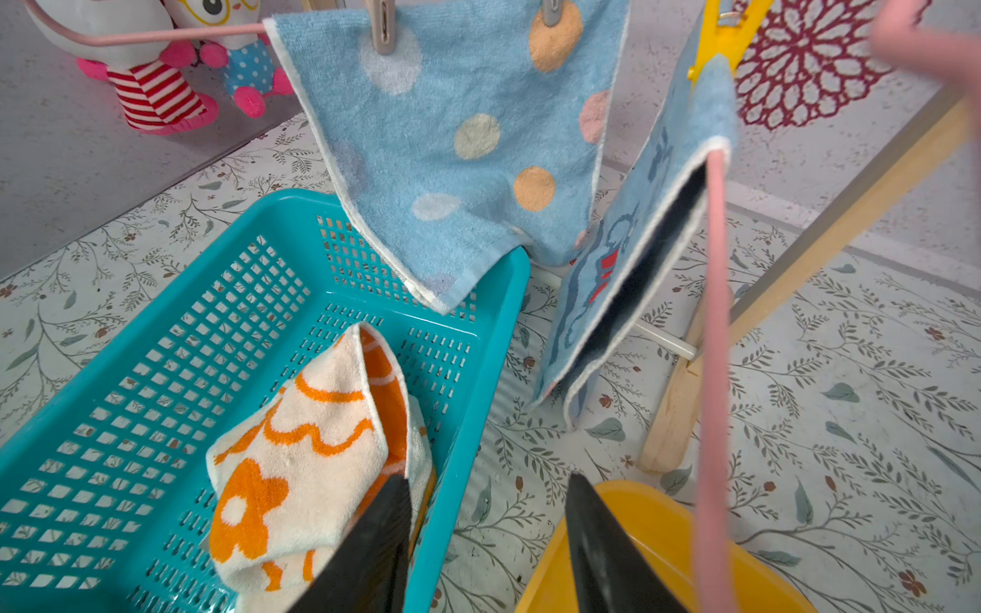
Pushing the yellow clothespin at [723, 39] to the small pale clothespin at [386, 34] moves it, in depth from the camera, farther
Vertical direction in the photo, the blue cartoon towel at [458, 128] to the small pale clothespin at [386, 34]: up.
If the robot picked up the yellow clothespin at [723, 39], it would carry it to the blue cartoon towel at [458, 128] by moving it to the left in the frame.
